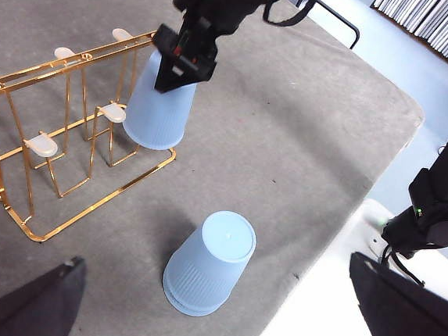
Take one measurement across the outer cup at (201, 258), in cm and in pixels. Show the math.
True span ≈ 7.0 cm
Edges: (181, 247), (238, 279)
Span in pixels = √((238 − 181)² + (279 − 247)²) = 65 px
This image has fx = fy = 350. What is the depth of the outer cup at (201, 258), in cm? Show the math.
Depth = focal length × true span ÷ span in pixels = 350 × 7.0 ÷ 65 = 37.7 cm
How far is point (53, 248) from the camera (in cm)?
41.6
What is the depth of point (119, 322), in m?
0.394
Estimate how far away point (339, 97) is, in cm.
79.4
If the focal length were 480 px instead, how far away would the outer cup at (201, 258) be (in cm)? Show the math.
Depth = focal length × true span ÷ span in pixels = 480 × 7.0 ÷ 65 = 51.7 cm
